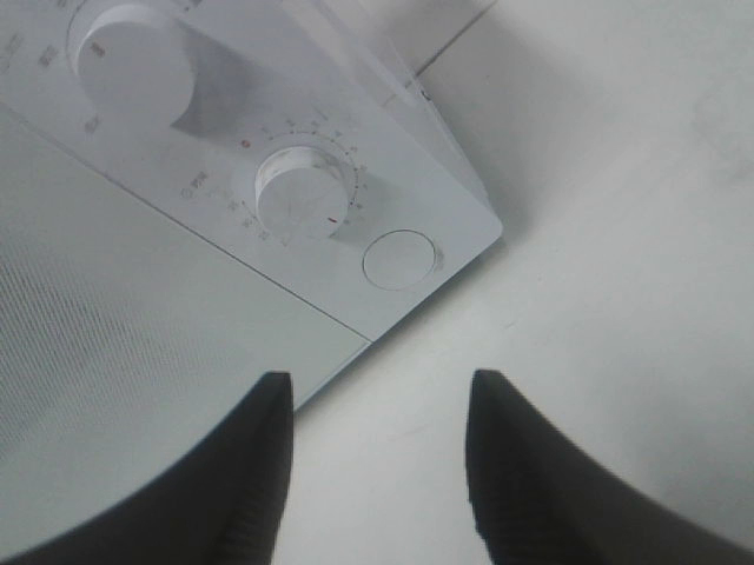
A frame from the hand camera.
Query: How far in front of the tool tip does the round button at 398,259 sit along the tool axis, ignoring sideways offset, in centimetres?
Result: 15.9 cm.
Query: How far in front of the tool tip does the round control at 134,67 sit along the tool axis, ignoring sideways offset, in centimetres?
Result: 10.5 cm.
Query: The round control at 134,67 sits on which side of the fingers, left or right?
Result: Left.
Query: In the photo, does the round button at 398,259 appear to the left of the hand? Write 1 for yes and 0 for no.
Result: 0
